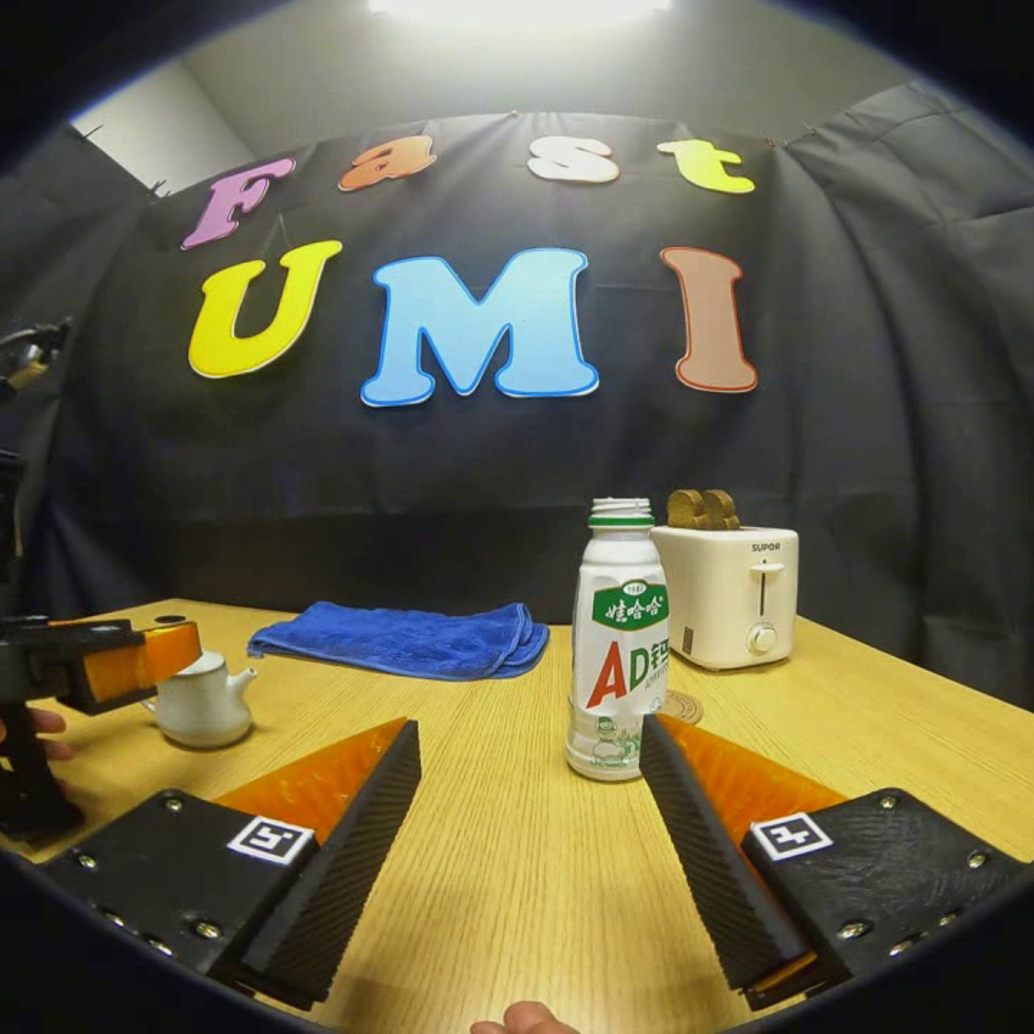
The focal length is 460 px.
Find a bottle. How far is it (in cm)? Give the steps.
Position in the image: (619, 648)
Opposite edges: (573, 636), (668, 642)
Size in pixels = sqrt((668 - 573)^2 + (642 - 636)^2) = 95 px
True size: about 5.6 cm
Distance = focal length * true size / size in pixels = 460 * 5.6 / 95 = 27.1 cm
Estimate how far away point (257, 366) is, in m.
0.64
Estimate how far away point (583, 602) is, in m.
0.26
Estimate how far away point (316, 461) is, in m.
0.65
